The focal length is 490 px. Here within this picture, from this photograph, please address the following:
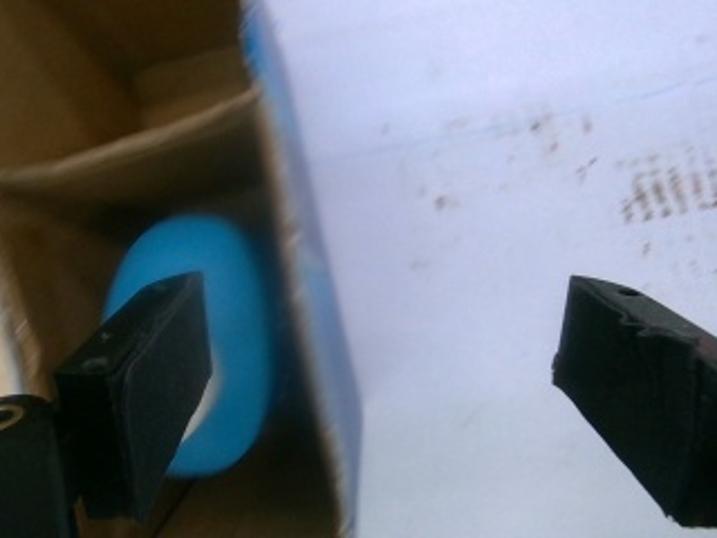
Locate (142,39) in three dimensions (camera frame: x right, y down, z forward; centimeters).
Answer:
(-12.2, -13.0, 26.6)

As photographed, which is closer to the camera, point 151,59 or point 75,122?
point 75,122

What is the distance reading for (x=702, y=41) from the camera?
1.018 ft

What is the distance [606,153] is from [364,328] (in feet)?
0.616

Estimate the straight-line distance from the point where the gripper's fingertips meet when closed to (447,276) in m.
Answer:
0.206

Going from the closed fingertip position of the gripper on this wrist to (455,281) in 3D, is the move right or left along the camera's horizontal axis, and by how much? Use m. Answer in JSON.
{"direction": "right", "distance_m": 0.057}

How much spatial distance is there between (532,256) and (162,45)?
25.9cm

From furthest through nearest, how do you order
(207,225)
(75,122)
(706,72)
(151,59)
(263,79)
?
(706,72), (151,59), (75,122), (207,225), (263,79)

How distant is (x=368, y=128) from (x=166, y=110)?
12.9 centimetres

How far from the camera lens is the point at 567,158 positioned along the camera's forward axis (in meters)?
0.311

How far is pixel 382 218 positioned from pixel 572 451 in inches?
7.62

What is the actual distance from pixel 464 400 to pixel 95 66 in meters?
0.290

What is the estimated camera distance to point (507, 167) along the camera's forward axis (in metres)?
0.311

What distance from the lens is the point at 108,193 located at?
201mm

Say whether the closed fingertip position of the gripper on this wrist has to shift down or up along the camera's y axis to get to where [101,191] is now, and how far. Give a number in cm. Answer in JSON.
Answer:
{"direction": "up", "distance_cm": 3.9}

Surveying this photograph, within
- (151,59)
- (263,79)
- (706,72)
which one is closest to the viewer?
(263,79)

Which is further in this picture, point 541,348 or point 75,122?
point 541,348

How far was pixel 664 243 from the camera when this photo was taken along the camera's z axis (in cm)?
31.4

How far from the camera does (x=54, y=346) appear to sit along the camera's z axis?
0.561ft

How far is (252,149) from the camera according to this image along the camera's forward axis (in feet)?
0.637

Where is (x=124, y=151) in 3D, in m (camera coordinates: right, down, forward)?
(-0.074, -0.037, 0.149)

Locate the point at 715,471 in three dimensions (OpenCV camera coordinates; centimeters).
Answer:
(4.9, 2.8, 6.9)

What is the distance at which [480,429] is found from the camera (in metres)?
0.316

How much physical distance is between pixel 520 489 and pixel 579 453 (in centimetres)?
4.4

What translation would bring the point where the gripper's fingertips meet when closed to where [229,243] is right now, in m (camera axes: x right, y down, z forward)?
(-0.050, -0.016, 0.056)

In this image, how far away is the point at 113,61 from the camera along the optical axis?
26.9 centimetres

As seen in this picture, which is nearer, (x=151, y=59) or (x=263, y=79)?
(x=263, y=79)
